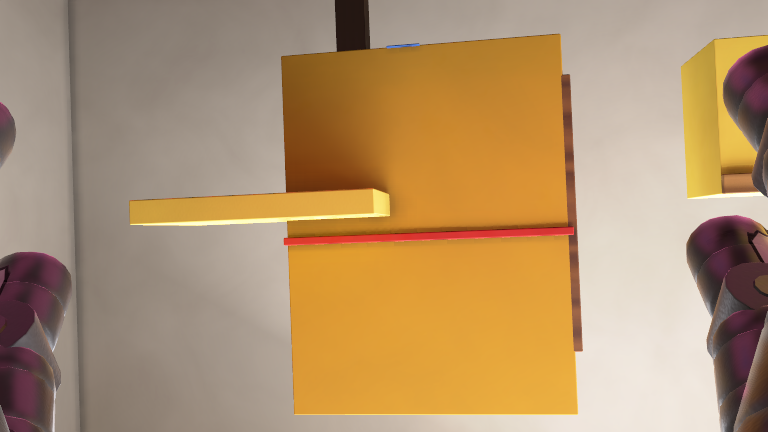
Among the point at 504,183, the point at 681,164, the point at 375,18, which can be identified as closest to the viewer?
the point at 504,183

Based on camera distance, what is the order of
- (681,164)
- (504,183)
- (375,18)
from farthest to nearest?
(375,18), (681,164), (504,183)

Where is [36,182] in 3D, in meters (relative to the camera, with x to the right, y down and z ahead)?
(-1.101, -0.106, 2.137)

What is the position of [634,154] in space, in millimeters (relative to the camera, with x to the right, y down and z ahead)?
(762, -187, 2051)

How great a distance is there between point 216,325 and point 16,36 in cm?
109.3

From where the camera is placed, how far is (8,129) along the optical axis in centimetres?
12.2

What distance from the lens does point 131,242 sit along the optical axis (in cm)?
229.0

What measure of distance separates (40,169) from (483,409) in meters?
1.766

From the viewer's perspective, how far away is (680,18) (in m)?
2.037

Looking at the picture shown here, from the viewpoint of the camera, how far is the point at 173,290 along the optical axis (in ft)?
7.431

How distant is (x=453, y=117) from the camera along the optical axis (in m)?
0.996

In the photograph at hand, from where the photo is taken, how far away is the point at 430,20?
2.151 meters

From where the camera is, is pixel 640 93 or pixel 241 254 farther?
pixel 241 254

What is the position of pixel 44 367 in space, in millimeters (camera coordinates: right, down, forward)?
(-60, 27, 119)

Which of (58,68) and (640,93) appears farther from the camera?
(58,68)

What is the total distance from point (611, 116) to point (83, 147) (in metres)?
1.752

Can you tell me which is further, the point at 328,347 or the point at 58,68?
the point at 58,68

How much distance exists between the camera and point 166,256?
89.39 inches

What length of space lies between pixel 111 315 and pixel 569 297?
180.1 centimetres

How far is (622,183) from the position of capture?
6.740 feet

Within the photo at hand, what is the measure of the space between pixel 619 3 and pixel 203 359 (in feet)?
5.734

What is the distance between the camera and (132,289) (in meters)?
2.287

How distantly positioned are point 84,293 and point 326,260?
1610mm
